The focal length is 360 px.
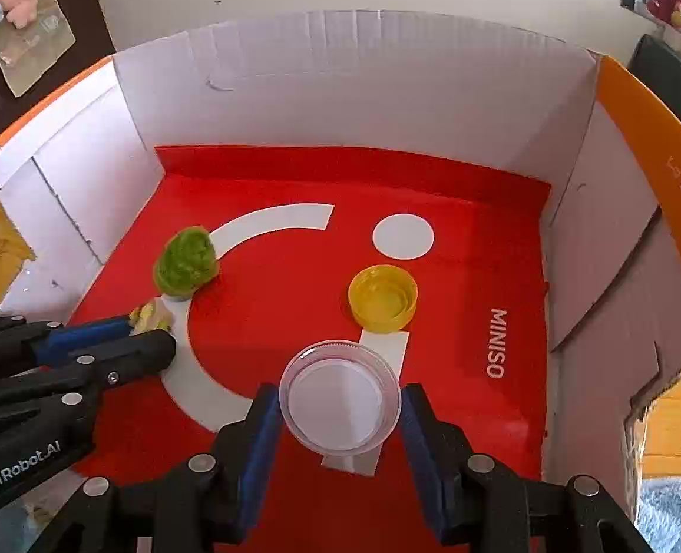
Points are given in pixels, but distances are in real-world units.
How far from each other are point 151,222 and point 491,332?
0.695 ft

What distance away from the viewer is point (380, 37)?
14.4 cm

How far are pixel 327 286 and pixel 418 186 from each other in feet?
0.262

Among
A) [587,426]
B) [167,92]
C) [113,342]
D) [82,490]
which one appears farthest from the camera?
[167,92]

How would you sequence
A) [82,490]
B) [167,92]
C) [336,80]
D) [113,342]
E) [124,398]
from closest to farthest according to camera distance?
1. [82,490]
2. [113,342]
3. [124,398]
4. [336,80]
5. [167,92]

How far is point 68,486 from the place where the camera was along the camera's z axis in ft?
0.374

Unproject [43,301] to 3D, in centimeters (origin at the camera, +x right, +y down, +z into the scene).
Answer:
(-17.2, 1.1, 15.9)

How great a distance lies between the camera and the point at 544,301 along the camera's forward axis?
0.155 meters

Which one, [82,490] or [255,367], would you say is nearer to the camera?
[82,490]

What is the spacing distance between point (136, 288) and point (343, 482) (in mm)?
152

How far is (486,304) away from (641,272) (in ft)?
0.261

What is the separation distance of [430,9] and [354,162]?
3.115 ft

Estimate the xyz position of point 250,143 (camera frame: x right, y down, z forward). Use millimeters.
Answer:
(-55, -82, 208)

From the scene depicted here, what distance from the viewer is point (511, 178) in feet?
0.573

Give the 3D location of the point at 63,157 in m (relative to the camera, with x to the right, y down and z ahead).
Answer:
(-0.158, -0.072, 0.156)

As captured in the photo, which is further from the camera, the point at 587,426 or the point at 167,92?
the point at 167,92

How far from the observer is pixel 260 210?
0.690 feet

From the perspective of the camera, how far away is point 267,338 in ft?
0.522

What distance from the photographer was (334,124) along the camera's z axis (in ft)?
0.611

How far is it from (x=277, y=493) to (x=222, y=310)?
91 millimetres

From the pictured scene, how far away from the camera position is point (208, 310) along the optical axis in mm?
171

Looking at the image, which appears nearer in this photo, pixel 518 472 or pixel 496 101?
pixel 518 472

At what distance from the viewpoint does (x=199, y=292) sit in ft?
0.584
